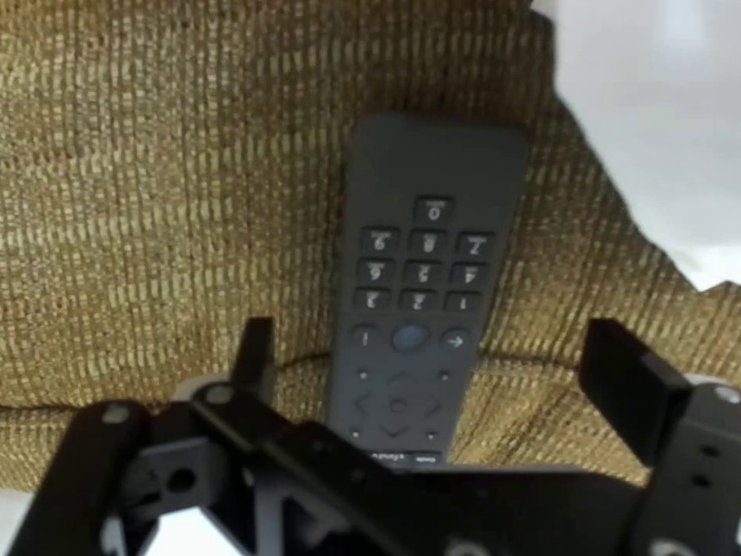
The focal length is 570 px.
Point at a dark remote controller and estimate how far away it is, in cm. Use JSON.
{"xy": [436, 171], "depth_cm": 14.5}
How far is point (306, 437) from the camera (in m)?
0.093
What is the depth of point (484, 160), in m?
0.143
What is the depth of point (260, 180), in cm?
16.3
